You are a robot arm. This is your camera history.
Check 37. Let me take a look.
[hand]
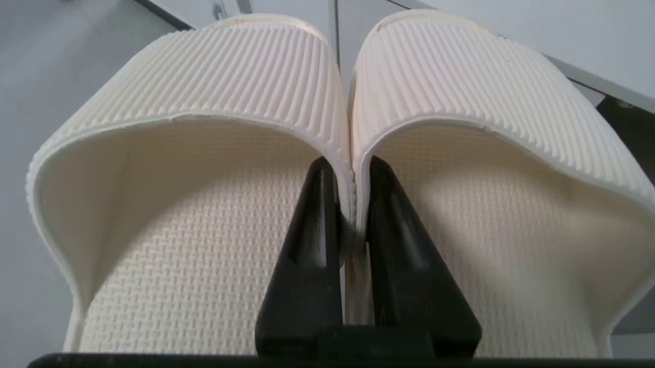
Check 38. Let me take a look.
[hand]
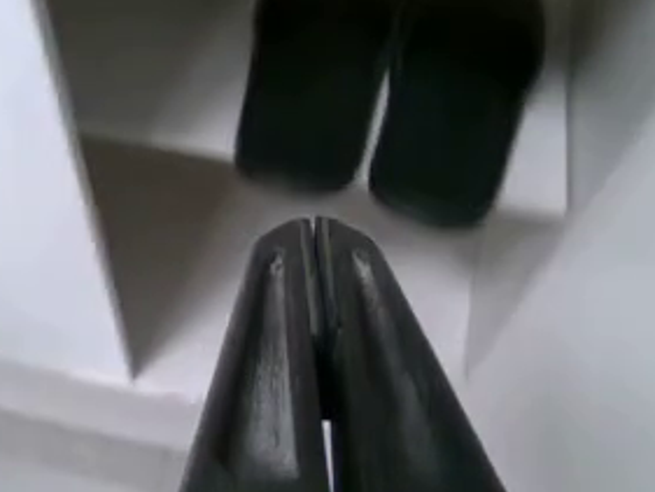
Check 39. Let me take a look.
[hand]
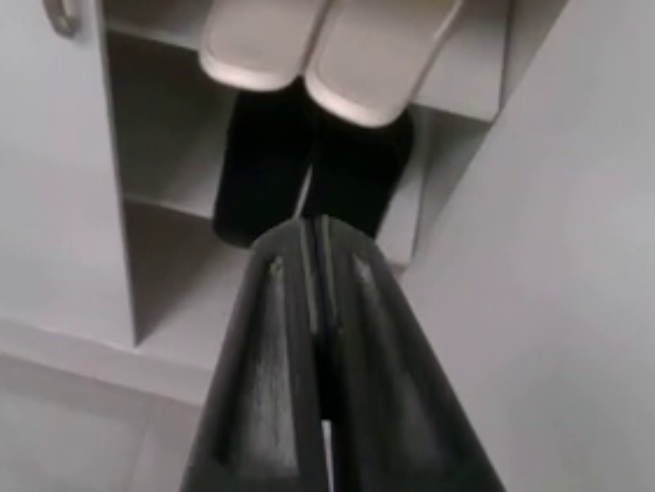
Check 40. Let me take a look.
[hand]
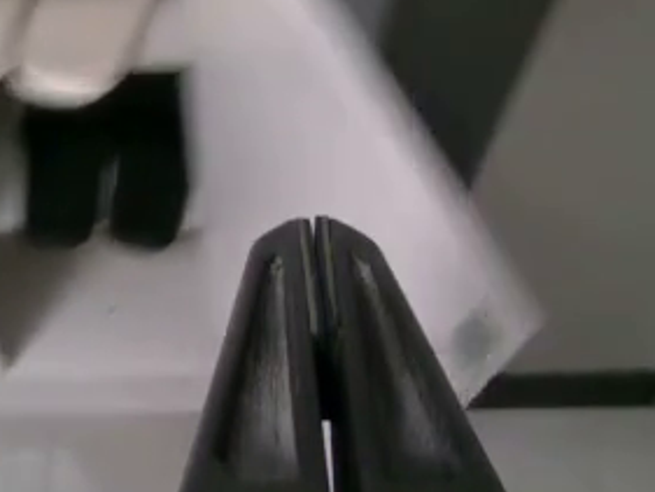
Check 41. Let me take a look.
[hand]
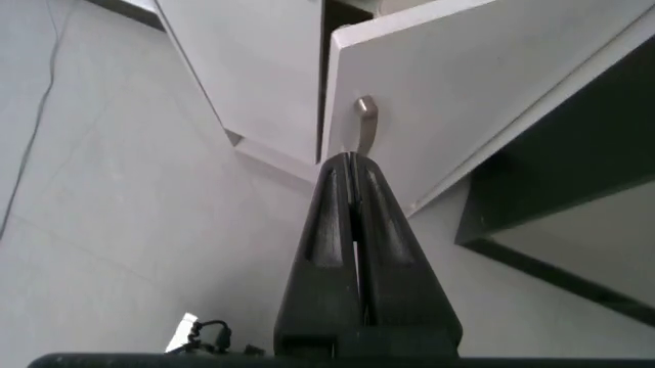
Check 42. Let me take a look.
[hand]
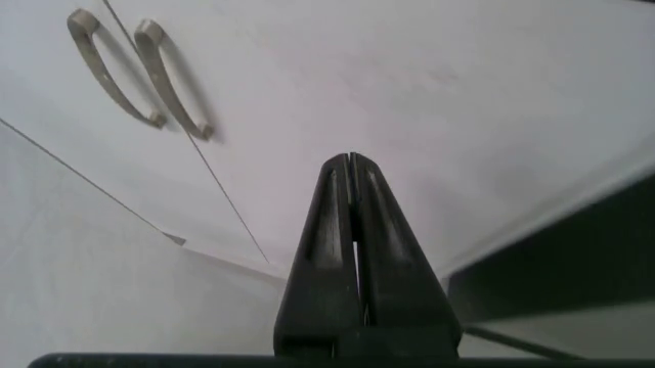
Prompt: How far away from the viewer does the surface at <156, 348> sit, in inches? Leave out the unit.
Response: 31.1

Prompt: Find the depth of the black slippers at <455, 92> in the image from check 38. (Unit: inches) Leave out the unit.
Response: 18.2

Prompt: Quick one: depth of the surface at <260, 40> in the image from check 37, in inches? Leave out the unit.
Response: 7.4

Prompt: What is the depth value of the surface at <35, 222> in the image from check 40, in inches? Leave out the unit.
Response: 27.0

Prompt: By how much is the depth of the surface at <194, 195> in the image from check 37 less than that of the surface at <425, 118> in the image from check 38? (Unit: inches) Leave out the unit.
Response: 9.1

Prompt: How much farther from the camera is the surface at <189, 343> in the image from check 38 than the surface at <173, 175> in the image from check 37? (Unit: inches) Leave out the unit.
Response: 16.6

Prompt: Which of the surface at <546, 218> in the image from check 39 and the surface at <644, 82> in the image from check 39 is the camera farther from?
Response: surface at <546, 218> in the image from check 39

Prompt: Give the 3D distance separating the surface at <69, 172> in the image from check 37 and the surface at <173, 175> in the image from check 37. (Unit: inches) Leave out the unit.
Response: 2.7

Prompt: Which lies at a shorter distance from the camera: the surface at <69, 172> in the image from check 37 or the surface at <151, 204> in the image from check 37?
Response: surface at <69, 172> in the image from check 37

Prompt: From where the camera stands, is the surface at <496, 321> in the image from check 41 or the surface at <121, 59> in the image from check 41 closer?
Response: surface at <496, 321> in the image from check 41

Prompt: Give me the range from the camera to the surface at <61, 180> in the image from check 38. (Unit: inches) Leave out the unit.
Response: 17.4

